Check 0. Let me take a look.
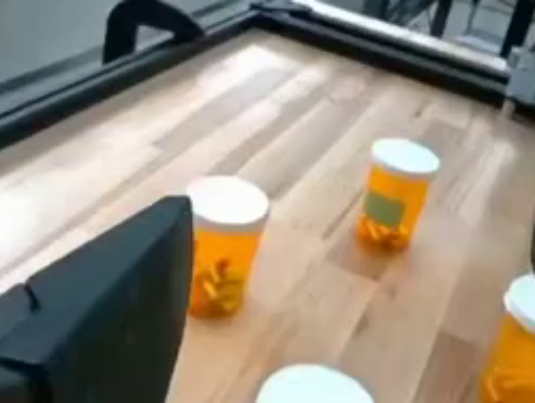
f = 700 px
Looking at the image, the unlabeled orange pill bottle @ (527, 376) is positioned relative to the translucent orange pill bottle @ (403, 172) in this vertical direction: down.
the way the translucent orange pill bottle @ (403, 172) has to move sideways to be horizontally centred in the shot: left.
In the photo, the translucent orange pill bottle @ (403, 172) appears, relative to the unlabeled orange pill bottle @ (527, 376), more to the left.
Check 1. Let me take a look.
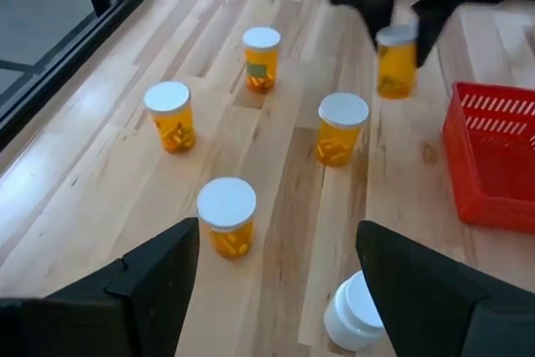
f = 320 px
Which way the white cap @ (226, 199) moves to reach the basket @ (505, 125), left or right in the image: right.
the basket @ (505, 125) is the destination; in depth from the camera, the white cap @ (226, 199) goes farther
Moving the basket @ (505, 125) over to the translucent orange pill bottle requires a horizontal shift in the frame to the left.
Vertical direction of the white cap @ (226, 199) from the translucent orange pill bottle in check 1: down
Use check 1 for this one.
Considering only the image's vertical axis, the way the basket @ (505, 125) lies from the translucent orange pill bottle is down.
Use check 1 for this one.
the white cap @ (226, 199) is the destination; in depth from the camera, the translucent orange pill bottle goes closer
